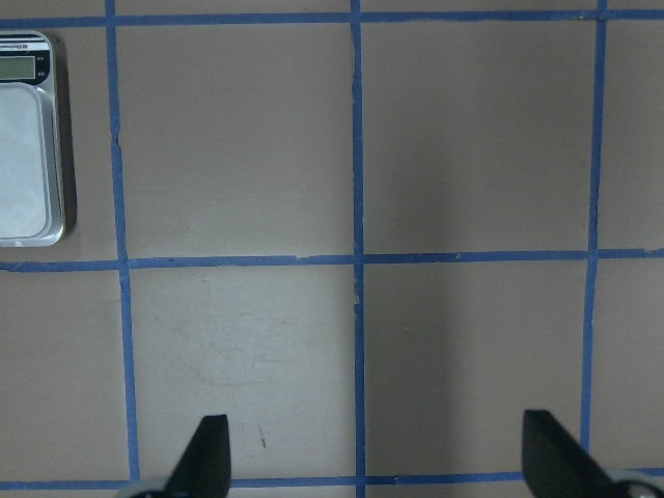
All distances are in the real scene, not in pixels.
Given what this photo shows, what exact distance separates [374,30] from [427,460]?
44.5cm

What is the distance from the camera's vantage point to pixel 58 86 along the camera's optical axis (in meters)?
0.472

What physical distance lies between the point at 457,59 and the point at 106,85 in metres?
0.347

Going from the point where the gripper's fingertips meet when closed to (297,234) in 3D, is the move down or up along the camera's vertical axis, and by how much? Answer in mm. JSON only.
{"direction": "up", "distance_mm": 74}

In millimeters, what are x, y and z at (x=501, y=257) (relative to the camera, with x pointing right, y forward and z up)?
(171, 493, -7)

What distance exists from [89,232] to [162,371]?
16.0 cm

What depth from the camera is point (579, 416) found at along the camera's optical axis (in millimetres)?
510

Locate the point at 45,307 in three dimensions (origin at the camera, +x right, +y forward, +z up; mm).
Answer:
(-297, 493, -58)

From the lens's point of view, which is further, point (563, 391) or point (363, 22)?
point (563, 391)

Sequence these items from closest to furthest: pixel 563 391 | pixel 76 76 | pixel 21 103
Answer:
pixel 21 103, pixel 76 76, pixel 563 391

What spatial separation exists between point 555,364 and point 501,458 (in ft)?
0.378

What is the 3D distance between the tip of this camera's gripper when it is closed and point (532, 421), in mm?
51

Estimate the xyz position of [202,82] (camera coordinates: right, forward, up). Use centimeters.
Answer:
(-13.0, 47.5, 16.6)

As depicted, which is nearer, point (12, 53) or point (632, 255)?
point (12, 53)

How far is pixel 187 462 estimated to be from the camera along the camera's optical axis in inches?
4.67

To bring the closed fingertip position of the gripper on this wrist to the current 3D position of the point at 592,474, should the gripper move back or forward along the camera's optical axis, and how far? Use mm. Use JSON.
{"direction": "back", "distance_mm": 50}

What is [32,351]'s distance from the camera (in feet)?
1.631

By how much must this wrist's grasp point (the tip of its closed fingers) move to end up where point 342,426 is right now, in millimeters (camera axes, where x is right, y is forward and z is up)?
(-4, 348, -128)

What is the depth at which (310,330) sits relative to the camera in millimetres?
499

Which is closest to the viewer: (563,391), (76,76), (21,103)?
(21,103)

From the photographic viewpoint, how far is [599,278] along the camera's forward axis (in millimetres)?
497

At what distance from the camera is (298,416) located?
507 mm

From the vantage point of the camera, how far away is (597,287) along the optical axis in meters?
0.498

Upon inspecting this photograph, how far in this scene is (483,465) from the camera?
51.3 centimetres

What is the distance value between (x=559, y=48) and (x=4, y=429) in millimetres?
691

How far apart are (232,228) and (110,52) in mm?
209
